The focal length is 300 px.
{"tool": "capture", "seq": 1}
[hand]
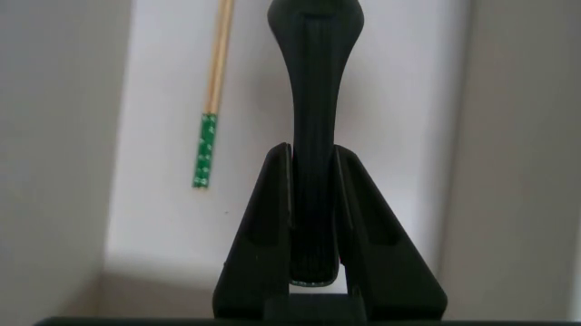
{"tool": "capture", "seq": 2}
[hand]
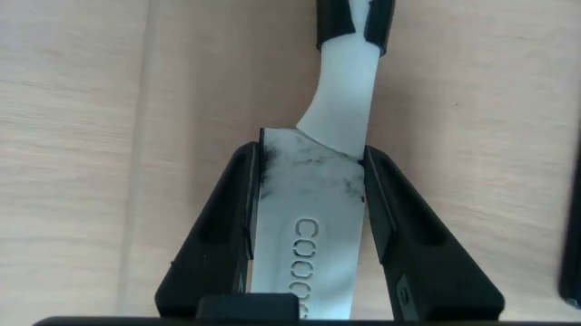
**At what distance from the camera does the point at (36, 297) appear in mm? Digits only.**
140

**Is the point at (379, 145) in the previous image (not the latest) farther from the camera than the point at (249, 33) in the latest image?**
Yes

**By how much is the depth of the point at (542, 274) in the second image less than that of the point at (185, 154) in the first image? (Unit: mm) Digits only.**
149

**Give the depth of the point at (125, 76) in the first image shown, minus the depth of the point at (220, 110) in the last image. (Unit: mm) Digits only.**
141

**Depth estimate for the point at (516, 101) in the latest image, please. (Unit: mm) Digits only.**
141

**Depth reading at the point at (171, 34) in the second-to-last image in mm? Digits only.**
279

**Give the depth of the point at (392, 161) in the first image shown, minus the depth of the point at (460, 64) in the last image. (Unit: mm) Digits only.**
138

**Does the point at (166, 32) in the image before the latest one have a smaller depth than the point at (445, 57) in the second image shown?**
No

